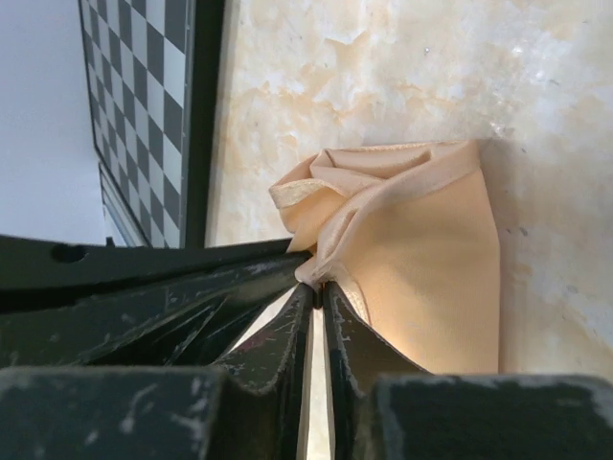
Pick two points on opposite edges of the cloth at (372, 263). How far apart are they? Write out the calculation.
Real size ~ 6.7 cm
Edges: (298, 268), (498, 255)
Size in pixels = sqrt((498 - 298)**2 + (268 - 255)**2) = 200 px
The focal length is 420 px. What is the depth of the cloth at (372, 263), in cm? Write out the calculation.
Depth = focal length * real size / size in pixels = 420 * 6.7 / 200 = 14.1 cm
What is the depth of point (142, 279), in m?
0.130
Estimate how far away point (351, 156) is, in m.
0.158
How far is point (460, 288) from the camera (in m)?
0.139
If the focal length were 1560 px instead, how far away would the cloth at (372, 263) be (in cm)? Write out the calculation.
Depth = focal length * real size / size in pixels = 1560 * 6.7 / 200 = 52.3 cm
